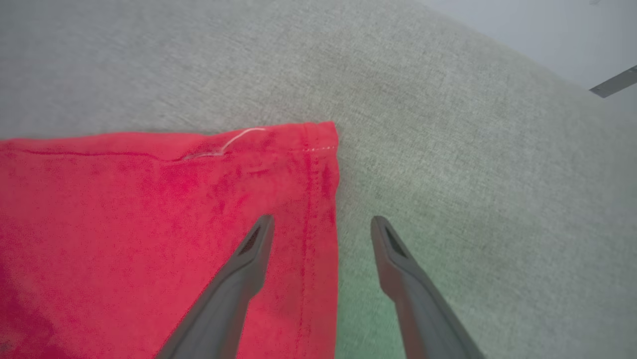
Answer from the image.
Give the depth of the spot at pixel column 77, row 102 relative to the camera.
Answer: About 5.3 inches.
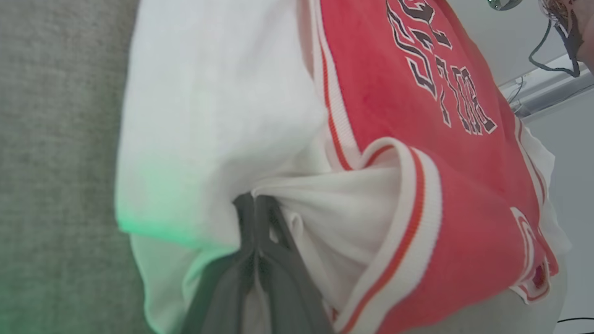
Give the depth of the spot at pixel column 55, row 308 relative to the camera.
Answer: About 1.9 inches.
